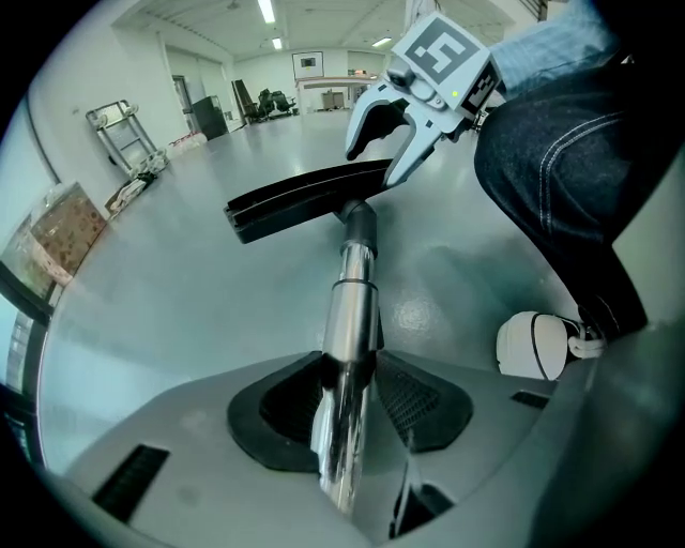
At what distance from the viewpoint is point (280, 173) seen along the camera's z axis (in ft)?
1.136

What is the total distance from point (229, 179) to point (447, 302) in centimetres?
58.1

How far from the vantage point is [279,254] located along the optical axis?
8.63 inches

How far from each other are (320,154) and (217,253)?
0.382 metres

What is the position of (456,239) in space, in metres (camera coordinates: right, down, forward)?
(0.174, -0.055, 0.220)

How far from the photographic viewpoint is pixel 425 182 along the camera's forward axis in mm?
304

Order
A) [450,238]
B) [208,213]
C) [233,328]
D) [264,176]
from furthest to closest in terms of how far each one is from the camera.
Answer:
[264,176] > [208,213] > [450,238] > [233,328]

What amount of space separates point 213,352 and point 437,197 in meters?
0.438

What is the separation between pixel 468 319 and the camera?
0.166 metres

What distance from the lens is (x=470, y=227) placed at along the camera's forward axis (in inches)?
9.11

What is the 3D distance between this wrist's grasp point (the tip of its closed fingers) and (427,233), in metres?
0.202

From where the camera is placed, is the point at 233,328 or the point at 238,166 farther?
the point at 238,166

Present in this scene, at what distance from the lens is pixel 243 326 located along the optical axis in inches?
6.70

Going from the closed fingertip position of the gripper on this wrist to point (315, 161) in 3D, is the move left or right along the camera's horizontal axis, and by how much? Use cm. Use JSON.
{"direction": "left", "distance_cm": 8.6}

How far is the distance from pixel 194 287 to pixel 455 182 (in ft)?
1.843

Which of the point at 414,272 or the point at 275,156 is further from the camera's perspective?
the point at 275,156

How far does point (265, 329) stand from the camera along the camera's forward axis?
169mm

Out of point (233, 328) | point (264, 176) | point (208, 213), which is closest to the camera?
point (233, 328)

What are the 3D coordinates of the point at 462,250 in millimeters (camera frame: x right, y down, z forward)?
(177, -36, 210)

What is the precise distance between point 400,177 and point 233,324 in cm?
27.6

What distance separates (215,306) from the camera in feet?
0.600

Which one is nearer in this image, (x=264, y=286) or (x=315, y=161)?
(x=264, y=286)

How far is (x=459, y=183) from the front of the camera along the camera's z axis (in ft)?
1.007

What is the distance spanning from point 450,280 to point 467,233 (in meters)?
0.104

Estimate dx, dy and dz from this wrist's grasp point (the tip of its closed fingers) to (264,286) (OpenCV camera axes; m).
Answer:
(-0.111, -0.038, 0.086)

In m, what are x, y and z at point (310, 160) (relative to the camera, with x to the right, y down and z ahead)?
(-0.092, -0.313, 0.381)
